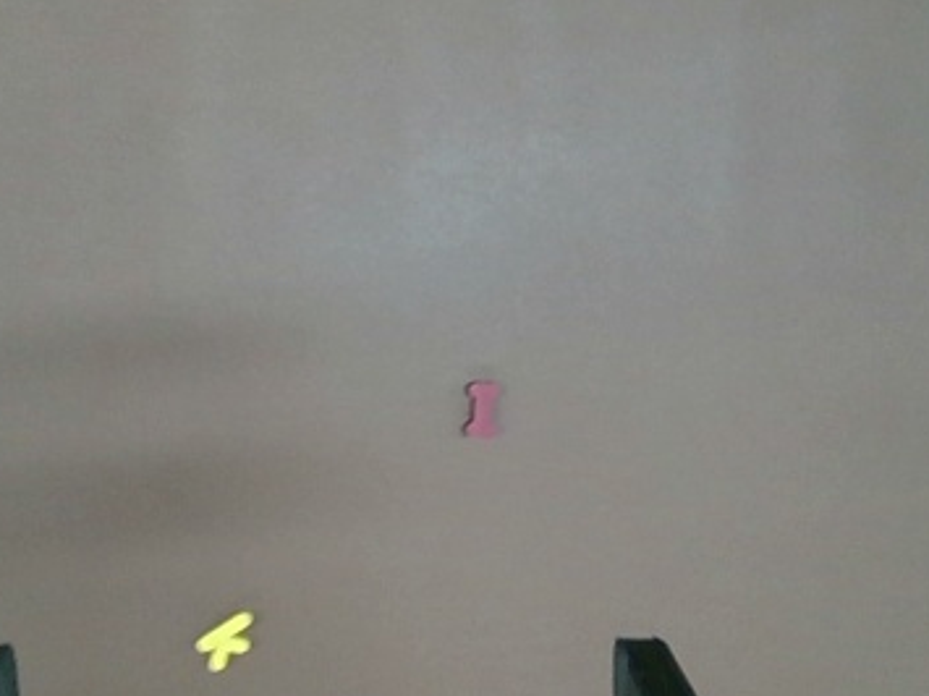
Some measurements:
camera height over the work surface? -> 58.7cm
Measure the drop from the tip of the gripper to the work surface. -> 42.5cm
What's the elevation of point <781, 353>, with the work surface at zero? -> 0.0cm
